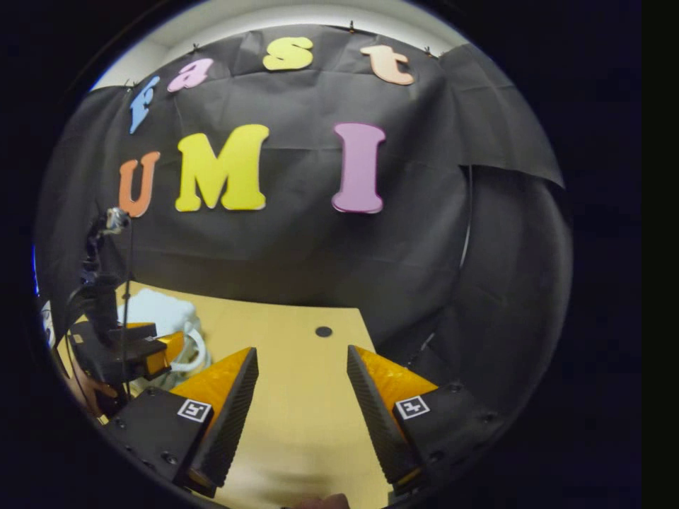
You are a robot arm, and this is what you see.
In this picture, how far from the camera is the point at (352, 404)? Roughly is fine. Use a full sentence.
The z-distance from the camera to the point at (352, 404) is 426mm.
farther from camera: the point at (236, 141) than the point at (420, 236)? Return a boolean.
False
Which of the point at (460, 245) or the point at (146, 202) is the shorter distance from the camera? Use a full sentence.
Out of the point at (460, 245) and the point at (146, 202), closest to the camera is the point at (146, 202).
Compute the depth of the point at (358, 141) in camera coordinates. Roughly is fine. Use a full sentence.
Looking through the camera, the point at (358, 141) is about 715mm away.
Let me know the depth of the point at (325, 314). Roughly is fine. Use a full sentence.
The point at (325, 314) lies at roughly 807mm from the camera.
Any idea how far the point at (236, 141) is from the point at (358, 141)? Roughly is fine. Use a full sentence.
Measured point to point, the point at (236, 141) and the point at (358, 141) are 414mm apart.
